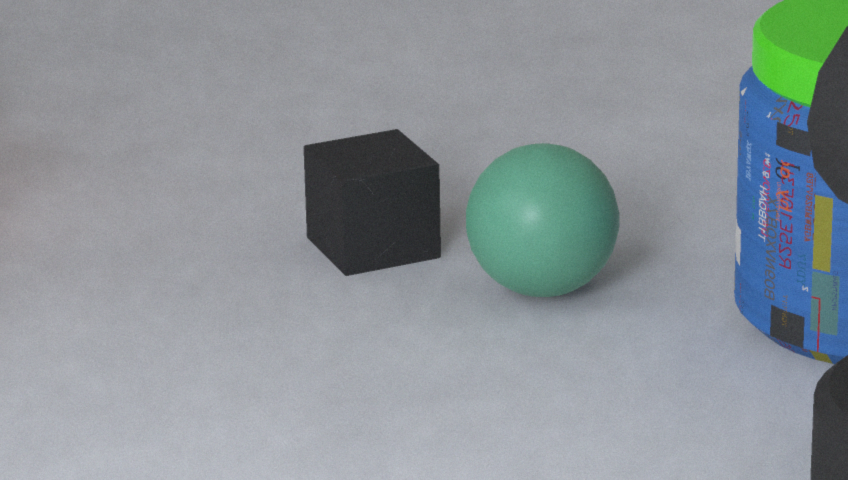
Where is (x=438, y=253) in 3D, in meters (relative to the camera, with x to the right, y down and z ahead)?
(0.005, 0.004, 0.977)

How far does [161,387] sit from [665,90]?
298mm

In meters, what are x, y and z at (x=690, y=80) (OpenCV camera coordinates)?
(0.102, -0.061, 1.127)

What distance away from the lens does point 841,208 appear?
0.874 metres

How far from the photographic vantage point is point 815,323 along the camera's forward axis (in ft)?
2.928

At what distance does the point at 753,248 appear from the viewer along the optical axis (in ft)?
2.967

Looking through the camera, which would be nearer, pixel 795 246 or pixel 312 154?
pixel 795 246

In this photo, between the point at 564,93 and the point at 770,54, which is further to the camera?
the point at 564,93

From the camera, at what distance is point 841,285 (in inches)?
34.78

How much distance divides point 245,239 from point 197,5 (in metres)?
0.243

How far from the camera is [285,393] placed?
0.890 m

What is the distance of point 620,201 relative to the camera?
1.020 meters

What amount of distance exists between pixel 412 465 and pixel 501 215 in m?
0.110

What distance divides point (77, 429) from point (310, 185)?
0.148 meters

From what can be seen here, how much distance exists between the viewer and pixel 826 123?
30.80 inches

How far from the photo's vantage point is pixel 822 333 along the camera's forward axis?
892 mm

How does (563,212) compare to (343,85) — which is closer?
(563,212)
